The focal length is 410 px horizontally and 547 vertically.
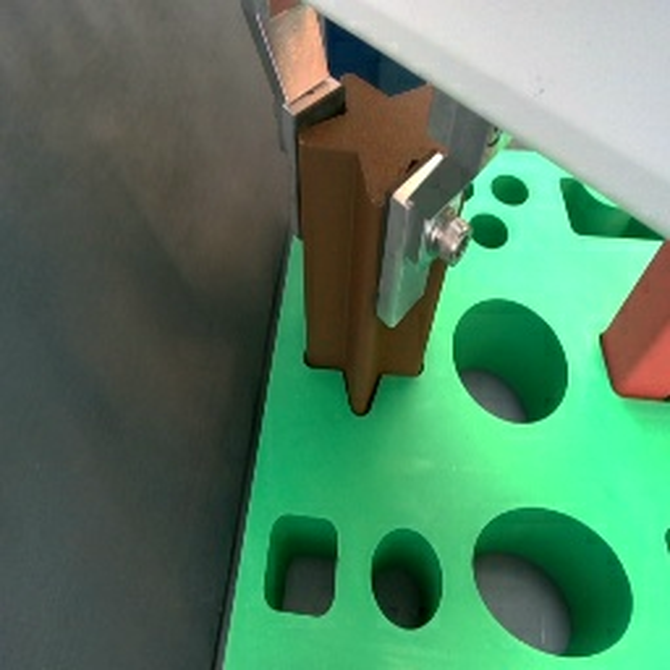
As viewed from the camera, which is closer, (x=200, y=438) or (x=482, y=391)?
(x=200, y=438)

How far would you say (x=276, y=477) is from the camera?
173 millimetres

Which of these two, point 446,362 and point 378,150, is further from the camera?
point 446,362

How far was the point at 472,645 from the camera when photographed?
143 mm

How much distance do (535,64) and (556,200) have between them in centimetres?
20.4

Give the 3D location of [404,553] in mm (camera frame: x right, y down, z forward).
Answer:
(34, 72, 181)

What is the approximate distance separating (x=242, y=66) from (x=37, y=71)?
145 mm

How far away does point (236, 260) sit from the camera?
25.4 cm

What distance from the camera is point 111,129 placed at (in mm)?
212

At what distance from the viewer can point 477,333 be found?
224 mm

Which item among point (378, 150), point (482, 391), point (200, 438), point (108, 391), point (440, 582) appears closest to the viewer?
point (378, 150)

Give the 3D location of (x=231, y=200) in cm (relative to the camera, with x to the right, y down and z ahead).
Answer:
(-6.1, -6.7, 26.3)

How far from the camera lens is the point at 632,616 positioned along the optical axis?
14.5 cm

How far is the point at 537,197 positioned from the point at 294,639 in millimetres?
219

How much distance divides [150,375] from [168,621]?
83 millimetres

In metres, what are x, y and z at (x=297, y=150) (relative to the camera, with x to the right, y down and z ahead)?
(-0.009, -0.044, 0.129)

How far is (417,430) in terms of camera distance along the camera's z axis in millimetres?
179

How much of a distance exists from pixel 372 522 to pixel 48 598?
0.121 m

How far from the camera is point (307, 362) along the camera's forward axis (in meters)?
0.194

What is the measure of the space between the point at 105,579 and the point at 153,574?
1.9cm

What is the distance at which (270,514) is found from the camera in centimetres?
16.6

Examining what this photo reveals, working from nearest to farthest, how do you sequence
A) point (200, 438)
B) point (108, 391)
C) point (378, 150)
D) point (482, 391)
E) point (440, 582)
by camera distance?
point (378, 150) < point (440, 582) < point (108, 391) < point (200, 438) < point (482, 391)

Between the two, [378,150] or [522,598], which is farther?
[522,598]
